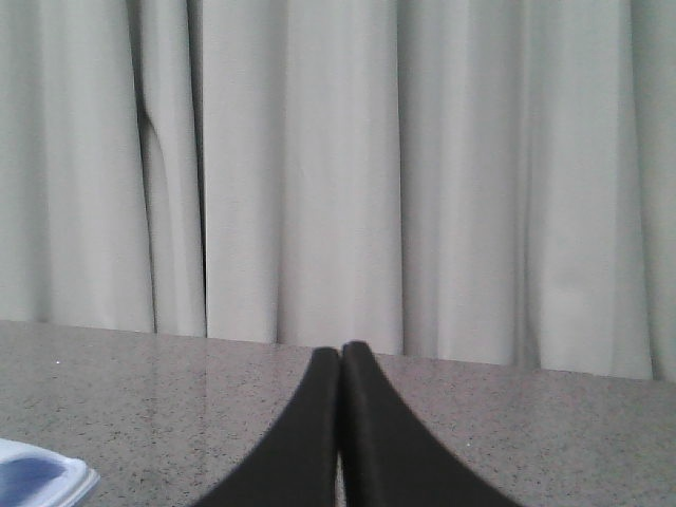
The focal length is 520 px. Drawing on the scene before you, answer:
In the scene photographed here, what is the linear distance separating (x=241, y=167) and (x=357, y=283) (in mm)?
208

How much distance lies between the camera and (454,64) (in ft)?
2.00

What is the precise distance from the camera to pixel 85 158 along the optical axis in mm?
697

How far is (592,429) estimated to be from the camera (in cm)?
48.5

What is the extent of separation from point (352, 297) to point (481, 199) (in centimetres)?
20.1

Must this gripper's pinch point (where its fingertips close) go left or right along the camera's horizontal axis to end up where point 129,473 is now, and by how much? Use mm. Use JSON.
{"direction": "left", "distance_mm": 164}

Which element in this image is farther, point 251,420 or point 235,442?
point 251,420

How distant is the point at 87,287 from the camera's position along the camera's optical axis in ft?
2.40

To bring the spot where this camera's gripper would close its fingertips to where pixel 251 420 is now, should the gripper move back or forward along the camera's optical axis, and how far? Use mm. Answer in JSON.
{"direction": "forward", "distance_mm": 368}

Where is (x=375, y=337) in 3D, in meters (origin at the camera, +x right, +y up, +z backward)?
(0.042, -0.121, -0.658)

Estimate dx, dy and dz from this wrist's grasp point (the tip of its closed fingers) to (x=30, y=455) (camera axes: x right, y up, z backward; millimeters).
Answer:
(-165, -81, -157)

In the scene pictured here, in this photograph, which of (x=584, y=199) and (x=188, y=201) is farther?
(x=188, y=201)

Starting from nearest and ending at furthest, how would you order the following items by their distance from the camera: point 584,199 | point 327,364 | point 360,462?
point 360,462 < point 327,364 < point 584,199

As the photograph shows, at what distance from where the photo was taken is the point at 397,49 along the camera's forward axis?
0.64 m

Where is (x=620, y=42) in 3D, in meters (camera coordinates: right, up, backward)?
(0.302, 0.217, -0.566)

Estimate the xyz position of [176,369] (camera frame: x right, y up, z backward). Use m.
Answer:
(-0.190, -0.145, -0.596)

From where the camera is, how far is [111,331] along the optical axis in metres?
0.72

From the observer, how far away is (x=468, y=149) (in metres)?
0.61

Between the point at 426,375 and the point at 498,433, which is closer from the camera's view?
the point at 498,433

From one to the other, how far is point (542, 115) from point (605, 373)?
311 mm

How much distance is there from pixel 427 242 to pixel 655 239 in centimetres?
25.5

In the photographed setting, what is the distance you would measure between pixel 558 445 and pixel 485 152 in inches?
12.72

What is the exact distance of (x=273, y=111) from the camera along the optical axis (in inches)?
25.85

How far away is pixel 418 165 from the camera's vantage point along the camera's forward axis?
2.116ft

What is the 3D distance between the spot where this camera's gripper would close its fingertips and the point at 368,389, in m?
0.03

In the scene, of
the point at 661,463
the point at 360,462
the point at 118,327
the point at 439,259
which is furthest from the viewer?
the point at 118,327

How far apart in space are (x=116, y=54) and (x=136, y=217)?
21.0 cm
